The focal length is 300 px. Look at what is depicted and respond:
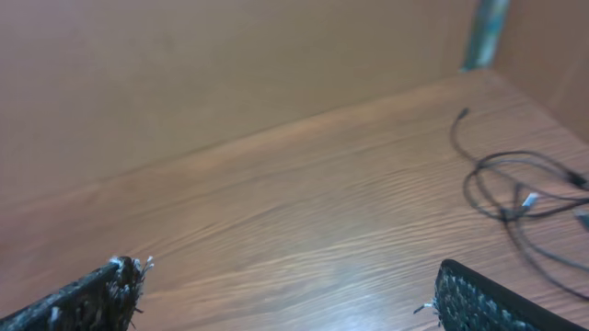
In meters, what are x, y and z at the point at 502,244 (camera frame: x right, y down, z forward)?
(0.351, 0.133, 0.492)

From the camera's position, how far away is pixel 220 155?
2.608 ft

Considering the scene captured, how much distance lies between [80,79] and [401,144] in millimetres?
724

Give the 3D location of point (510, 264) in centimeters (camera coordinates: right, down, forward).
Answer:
(34.7, 15.9, 46.9)

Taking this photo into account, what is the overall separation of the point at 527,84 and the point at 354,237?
0.547 metres

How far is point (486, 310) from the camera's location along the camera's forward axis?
0.073 m

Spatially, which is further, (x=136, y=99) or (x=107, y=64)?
(x=136, y=99)

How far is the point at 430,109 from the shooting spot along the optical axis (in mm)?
732

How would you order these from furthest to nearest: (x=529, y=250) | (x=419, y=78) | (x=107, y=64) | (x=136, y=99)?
(x=419, y=78) > (x=136, y=99) > (x=107, y=64) > (x=529, y=250)

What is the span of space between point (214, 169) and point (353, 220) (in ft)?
1.244

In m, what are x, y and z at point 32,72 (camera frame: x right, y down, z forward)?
(-0.539, -0.191, 0.614)

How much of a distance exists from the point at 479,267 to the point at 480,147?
26.8 cm

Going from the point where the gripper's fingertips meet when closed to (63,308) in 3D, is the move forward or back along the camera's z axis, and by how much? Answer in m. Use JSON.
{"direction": "back", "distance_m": 0.032}

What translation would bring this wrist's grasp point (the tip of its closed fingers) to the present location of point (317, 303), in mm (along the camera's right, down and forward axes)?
(44, 199, 402)

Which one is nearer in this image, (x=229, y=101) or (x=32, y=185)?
(x=229, y=101)

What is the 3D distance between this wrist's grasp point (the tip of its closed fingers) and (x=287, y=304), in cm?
46.0

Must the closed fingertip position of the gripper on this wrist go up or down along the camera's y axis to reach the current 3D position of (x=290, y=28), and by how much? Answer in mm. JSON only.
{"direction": "up", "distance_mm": 327}

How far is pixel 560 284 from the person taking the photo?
0.437 m

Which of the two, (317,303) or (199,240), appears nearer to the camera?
(317,303)

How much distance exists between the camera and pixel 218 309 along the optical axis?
0.528m

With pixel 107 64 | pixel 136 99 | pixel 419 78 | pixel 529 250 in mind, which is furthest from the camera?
pixel 419 78

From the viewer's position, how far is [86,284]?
0.071m

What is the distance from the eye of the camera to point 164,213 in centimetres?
70.7

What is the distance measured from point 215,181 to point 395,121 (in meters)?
0.465

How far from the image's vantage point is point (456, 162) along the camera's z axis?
2.019 ft

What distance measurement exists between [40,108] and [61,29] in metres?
0.208

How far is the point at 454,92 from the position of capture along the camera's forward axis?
751 mm
